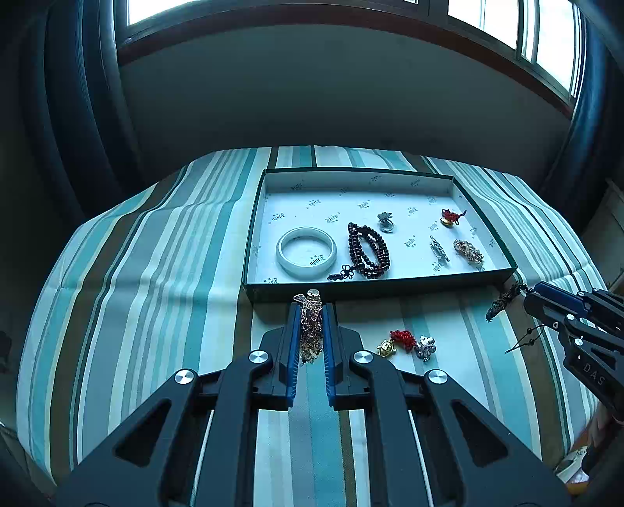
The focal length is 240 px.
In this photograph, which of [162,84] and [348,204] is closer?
[348,204]

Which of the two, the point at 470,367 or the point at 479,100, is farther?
the point at 479,100

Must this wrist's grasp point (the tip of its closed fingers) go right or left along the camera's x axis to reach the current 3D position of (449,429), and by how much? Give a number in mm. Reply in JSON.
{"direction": "right", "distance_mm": 34}

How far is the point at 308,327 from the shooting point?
4.66 inches

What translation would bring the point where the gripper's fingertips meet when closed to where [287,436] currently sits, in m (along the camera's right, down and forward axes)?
(-0.019, 0.114, 0.021)

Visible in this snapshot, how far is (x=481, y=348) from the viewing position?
0.20m

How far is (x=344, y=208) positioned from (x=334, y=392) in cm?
29.9

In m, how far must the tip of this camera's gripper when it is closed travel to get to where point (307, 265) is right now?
0.13

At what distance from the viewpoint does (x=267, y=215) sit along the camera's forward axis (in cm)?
32.8

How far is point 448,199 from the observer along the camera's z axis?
14.63 inches

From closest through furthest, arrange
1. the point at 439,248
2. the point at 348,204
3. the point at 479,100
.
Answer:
the point at 439,248, the point at 348,204, the point at 479,100

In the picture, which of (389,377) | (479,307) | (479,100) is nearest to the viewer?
(389,377)

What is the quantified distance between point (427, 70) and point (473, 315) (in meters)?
0.75

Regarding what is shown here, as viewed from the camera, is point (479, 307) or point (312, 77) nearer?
point (479, 307)

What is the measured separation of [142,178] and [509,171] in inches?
62.06

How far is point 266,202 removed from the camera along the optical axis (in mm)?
347

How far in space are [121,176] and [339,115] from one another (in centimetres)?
74.8

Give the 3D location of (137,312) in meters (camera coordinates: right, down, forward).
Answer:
(-0.200, 0.070, 0.216)

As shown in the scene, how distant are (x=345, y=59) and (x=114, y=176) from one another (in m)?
0.80

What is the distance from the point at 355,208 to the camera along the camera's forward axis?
0.34m

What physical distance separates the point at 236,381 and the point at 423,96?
87.7 centimetres

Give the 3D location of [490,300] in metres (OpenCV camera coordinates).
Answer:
(0.226, 0.061, 0.234)

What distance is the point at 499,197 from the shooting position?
425 millimetres

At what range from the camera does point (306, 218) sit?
12.77 inches

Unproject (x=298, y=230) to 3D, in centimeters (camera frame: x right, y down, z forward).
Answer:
(-1.6, -2.7, 29.5)

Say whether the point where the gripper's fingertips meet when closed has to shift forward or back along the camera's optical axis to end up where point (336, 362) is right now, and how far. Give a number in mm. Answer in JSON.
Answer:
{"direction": "back", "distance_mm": 57}

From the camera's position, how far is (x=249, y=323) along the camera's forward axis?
221 mm
